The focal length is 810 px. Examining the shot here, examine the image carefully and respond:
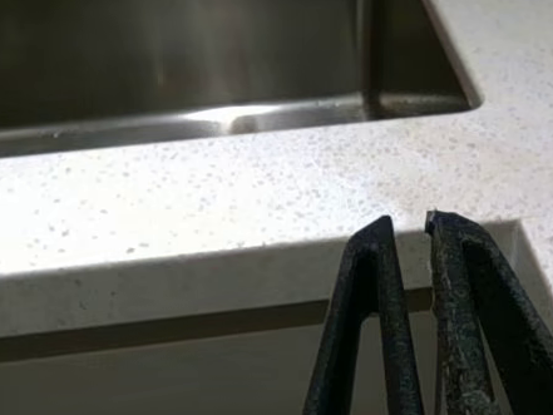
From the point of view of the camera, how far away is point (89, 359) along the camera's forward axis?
1.452 feet

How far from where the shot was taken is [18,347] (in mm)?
438

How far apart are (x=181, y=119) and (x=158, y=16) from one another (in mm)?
109

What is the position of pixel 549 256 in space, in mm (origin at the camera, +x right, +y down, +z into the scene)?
(124, 22, 358)

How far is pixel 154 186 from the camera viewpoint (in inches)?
16.76

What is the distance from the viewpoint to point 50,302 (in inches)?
15.41

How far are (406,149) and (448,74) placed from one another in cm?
13.1

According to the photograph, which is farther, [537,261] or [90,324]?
[90,324]

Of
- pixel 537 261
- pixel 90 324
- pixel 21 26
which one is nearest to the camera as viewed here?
pixel 537 261

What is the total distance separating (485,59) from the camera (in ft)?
1.658

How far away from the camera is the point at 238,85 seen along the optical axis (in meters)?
0.866

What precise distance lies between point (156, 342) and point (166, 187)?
8.5 centimetres

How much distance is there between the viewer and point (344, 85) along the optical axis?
0.870 meters

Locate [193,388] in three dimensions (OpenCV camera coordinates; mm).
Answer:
(-47, 103, 461)

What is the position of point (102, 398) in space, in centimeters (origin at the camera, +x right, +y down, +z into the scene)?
(-9.8, 10.8, 46.3)

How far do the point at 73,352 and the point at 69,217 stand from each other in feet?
0.261

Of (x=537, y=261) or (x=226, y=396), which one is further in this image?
(x=226, y=396)

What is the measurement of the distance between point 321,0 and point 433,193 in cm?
45.9

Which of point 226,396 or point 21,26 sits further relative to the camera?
point 21,26

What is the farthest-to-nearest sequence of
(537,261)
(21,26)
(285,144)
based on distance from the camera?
(21,26) > (285,144) > (537,261)

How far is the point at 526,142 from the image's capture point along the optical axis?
430 mm

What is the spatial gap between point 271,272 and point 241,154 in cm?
8.2

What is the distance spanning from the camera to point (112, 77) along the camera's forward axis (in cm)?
85.4
